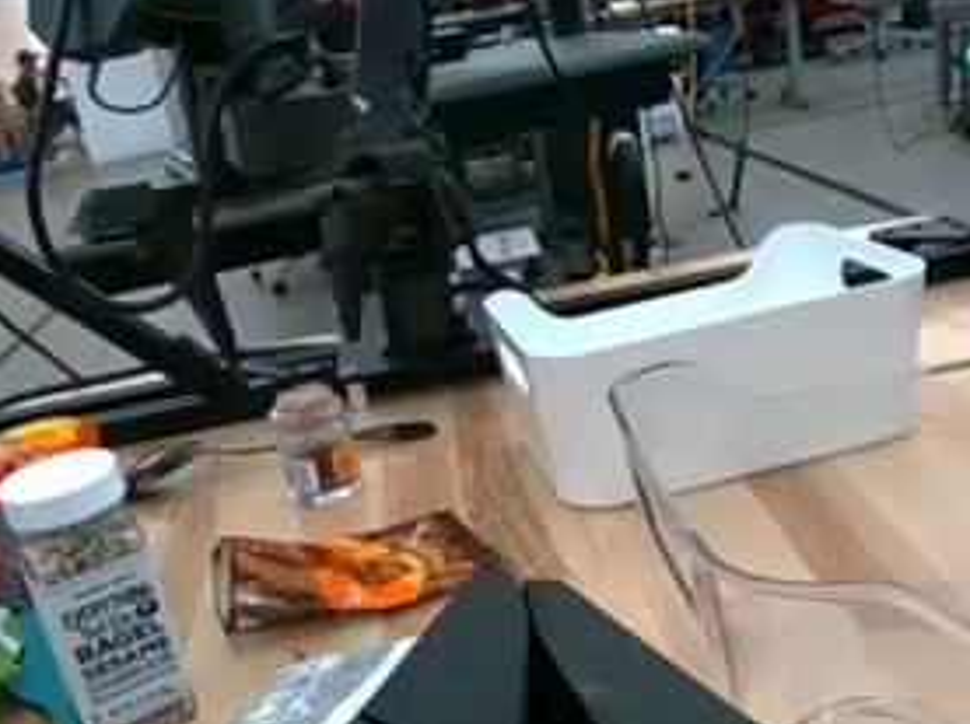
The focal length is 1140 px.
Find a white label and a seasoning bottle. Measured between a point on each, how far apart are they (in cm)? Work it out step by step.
White label: at (103, 613), depth ~ 42.2 cm
Seasoning bottle: at (78, 536), depth ~ 40.8 cm
Gap across the image ~ 3.0 cm
Depth gap = 42.2 - 40.8 = 1.4 cm
Straight-line distance = sqrt(gap across the image**2 + depth gap**2) = sqrt(3.0**2 + 1.4**2) = 3.3 cm
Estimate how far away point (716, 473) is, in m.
0.539
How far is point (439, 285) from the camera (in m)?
0.750
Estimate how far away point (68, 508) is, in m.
0.403
